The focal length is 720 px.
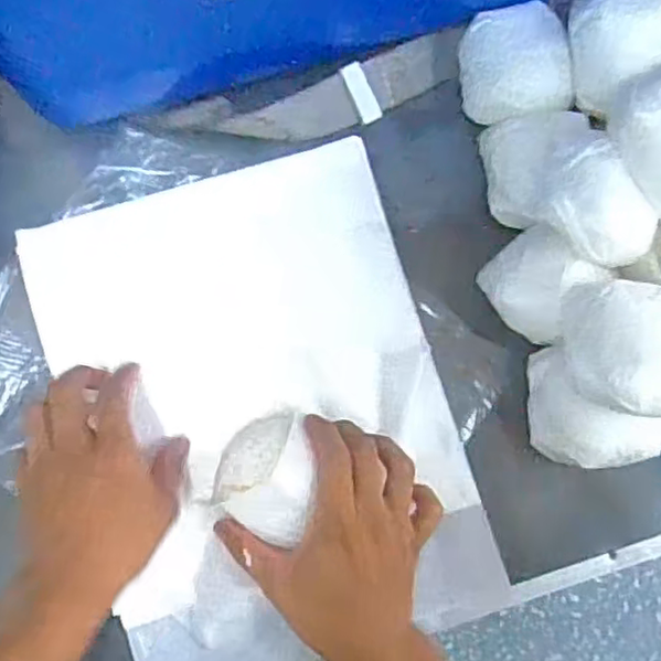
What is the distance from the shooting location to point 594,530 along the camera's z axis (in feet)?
1.593

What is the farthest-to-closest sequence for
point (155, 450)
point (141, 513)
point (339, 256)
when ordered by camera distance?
point (339, 256) → point (155, 450) → point (141, 513)

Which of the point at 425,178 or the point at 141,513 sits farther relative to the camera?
the point at 425,178

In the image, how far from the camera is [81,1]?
470 mm

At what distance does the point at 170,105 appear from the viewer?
504 mm

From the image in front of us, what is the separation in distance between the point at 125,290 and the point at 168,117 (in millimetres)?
124

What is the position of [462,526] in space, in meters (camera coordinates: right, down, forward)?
(0.086, 0.128, 0.469)

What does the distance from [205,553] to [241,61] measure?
0.332m

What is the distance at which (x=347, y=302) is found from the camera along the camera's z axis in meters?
0.506

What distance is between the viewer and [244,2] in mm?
483

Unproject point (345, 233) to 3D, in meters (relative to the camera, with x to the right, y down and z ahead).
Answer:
(0.011, -0.068, 0.509)

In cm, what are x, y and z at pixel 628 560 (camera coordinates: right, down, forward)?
(19.9, 15.3, 48.0)

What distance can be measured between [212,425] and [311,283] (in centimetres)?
12.1

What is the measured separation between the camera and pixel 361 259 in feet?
1.658

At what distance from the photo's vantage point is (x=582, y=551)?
486mm

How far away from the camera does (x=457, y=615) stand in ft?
1.525

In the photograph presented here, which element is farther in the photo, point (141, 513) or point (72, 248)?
point (72, 248)

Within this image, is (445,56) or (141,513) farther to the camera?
(445,56)

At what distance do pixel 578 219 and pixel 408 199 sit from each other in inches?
5.05

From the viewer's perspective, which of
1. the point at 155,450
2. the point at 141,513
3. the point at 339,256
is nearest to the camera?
the point at 141,513

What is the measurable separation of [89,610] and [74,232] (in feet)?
0.815

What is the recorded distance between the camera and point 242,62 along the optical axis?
497mm

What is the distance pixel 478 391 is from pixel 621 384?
103 mm
